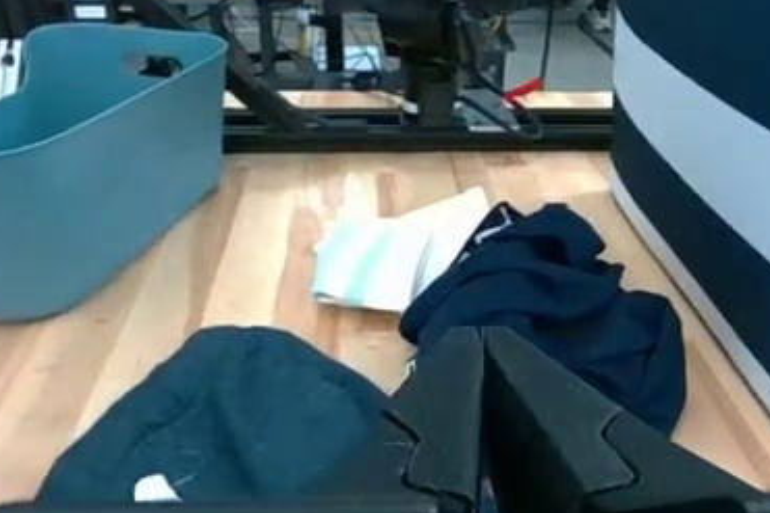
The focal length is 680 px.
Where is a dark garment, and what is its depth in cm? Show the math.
Location: (532, 283)
Opposite edges: (456, 263), (681, 343)
Apparent size = sqrt((681 - 456)^2 + (343 - 263)^2) = 239 px
Physical size ≈ 12.6 cm
Distance from the camera = focal length * physical size / apparent size = 680 * 12.6 / 239 = 35.8 cm
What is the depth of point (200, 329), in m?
0.384
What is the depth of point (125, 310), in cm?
42.8
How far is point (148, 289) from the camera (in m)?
0.447
